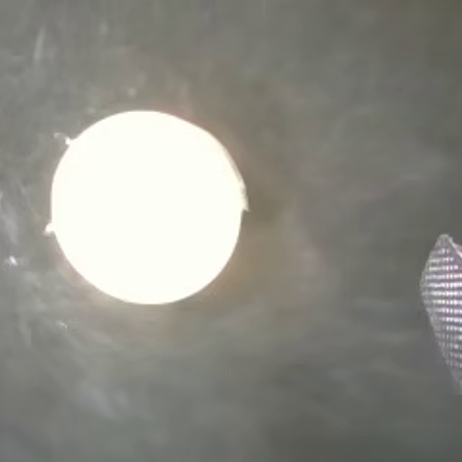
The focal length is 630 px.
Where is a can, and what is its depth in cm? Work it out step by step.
Position in the image: (145, 206)
Edges: (55, 168), (236, 246)
Size in the image = sqrt((236 - 55)^2 + (246 - 168)^2) = 197 px
True size: about 6.9 cm
Depth = focal length * true size / size in the image = 630 * 6.9 / 197 = 22.1 cm
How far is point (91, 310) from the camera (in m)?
0.273
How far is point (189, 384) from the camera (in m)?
0.270
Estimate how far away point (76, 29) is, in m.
0.243
